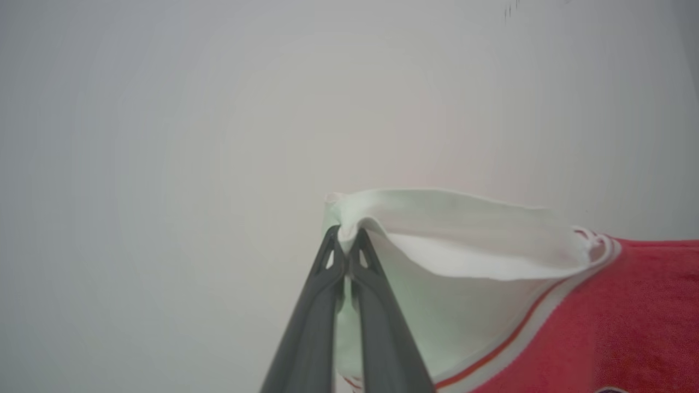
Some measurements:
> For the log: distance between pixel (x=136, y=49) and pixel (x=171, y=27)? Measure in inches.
2
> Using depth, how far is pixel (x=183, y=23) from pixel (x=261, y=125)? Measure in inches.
6
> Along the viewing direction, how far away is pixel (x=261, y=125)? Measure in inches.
12
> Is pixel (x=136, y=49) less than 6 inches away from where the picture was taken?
no
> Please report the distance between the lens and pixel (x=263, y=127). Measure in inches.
12
